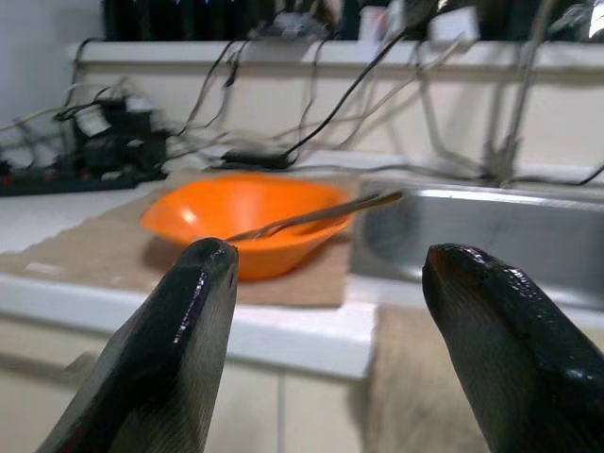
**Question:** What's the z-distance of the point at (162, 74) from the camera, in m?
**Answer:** 0.794

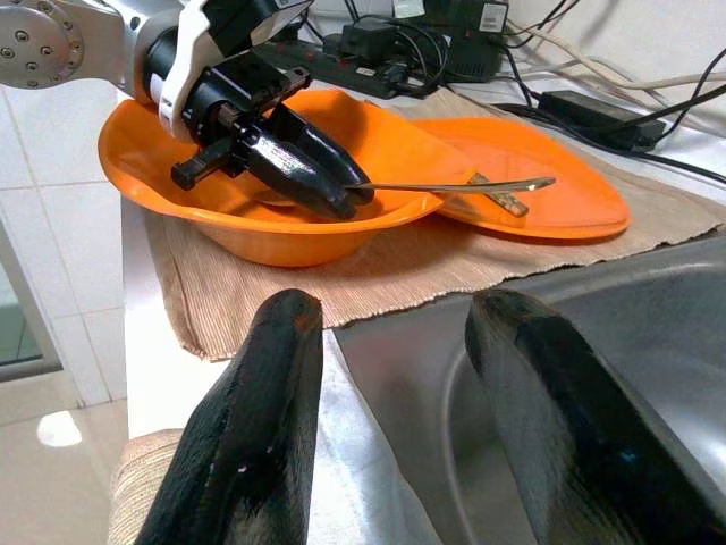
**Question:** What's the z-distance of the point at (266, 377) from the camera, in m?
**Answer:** 0.067

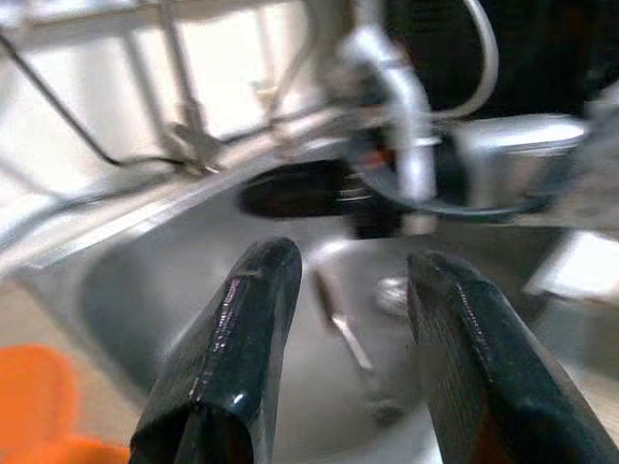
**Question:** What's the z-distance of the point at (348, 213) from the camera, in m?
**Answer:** 0.240

